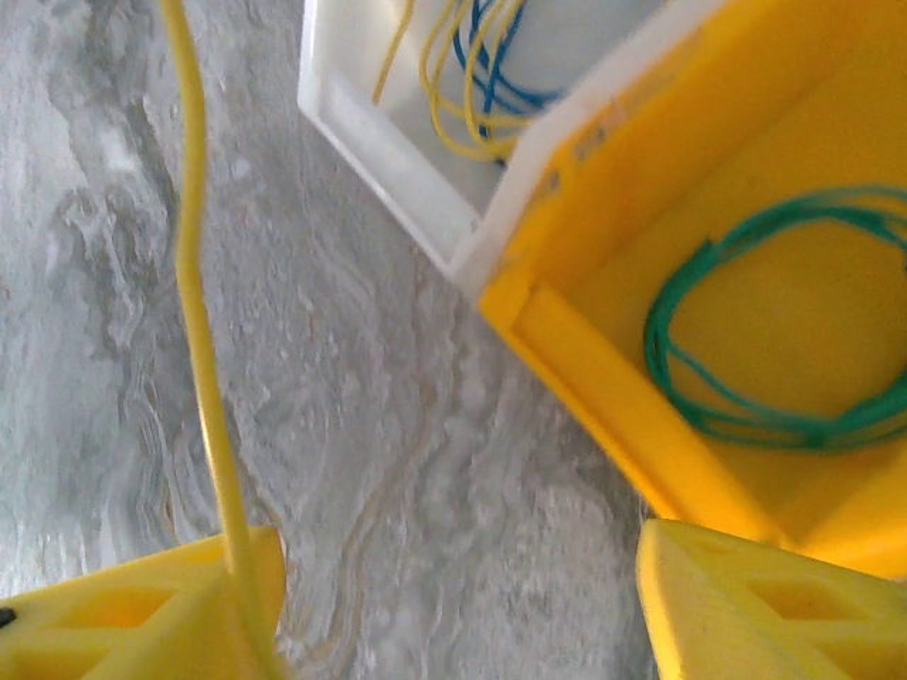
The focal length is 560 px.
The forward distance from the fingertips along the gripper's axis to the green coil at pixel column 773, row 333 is 10 cm.
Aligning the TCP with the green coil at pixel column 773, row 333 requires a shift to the right.
